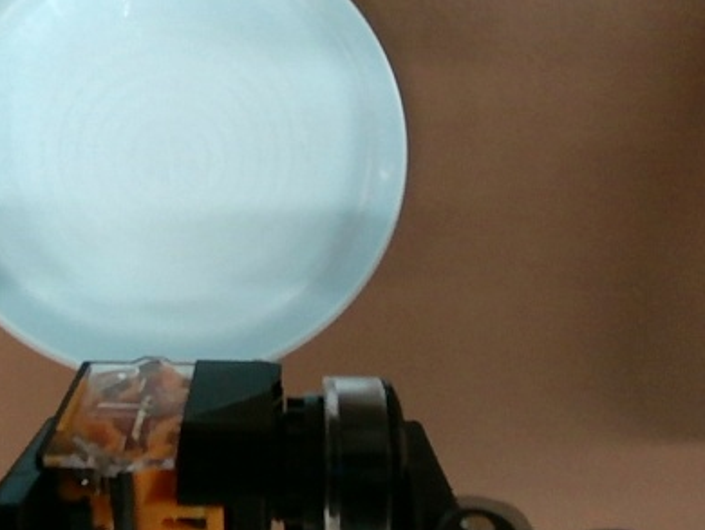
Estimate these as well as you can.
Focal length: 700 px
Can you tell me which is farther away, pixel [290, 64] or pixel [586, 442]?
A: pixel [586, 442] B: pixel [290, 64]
A: pixel [586, 442]
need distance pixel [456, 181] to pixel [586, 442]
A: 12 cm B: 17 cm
B: 17 cm
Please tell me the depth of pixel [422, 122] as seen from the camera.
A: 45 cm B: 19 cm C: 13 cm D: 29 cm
D: 29 cm
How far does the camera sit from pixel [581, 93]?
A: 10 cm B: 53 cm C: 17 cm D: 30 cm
D: 30 cm
